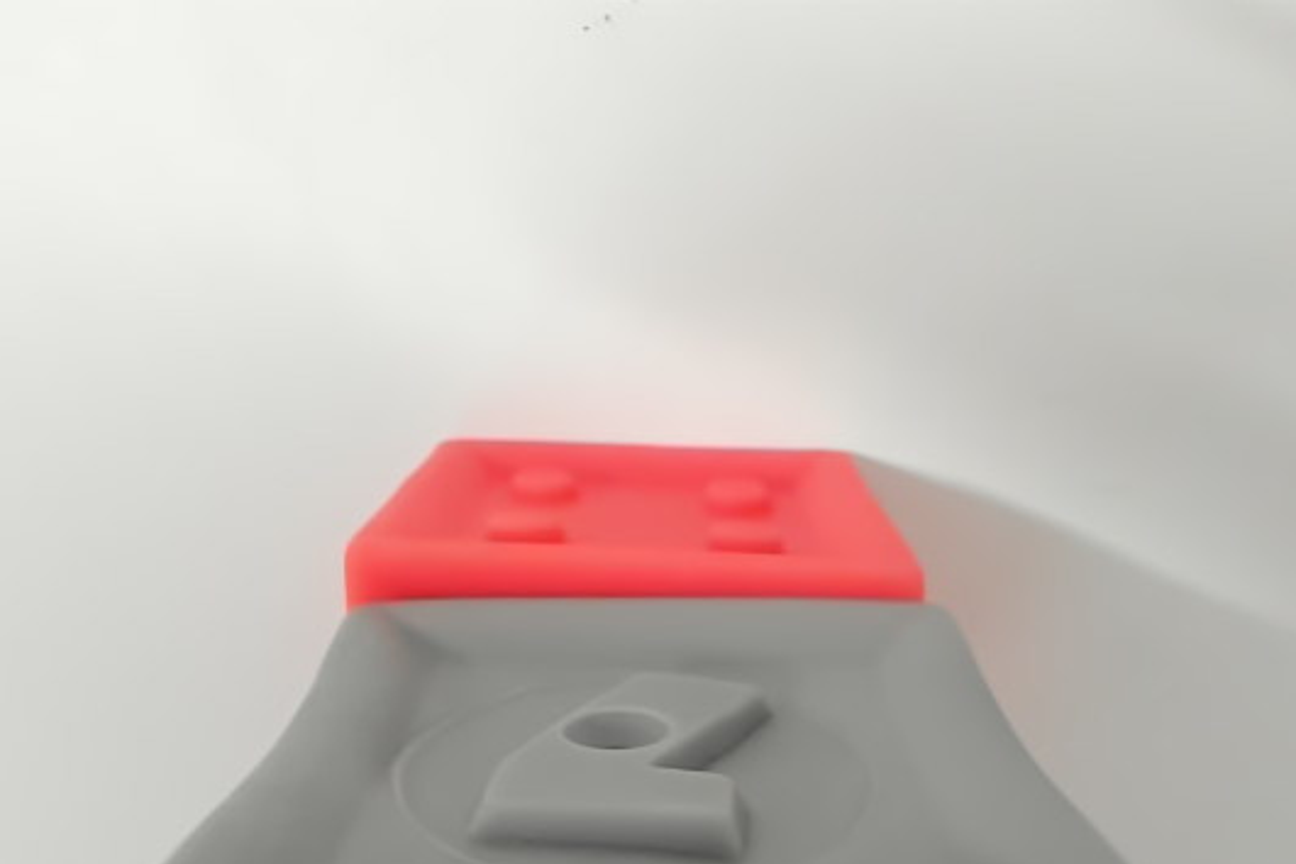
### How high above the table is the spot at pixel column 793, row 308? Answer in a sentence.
Relative to the table, the height of the spot at pixel column 793, row 308 is 0mm.

